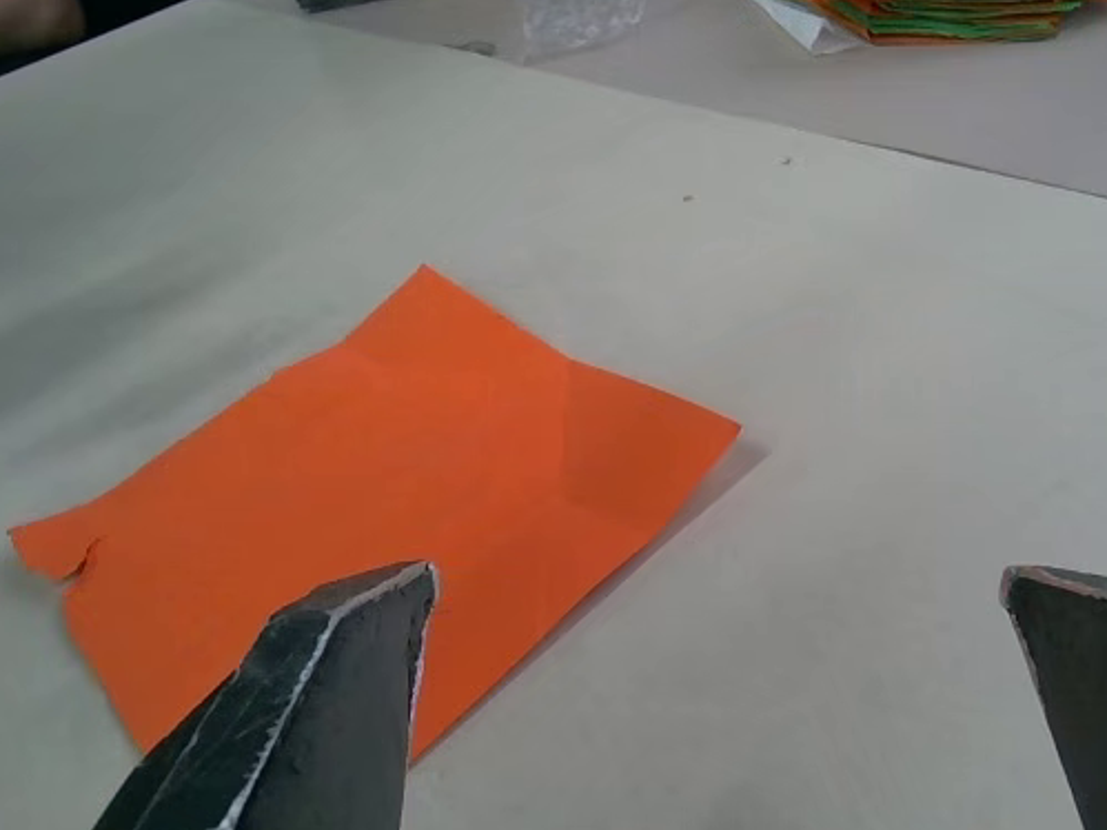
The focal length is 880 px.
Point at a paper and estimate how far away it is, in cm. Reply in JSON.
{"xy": [440, 436], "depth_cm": 23.8}
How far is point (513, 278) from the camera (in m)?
0.286
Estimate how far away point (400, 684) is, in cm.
9.1
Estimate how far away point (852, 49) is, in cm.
37.6
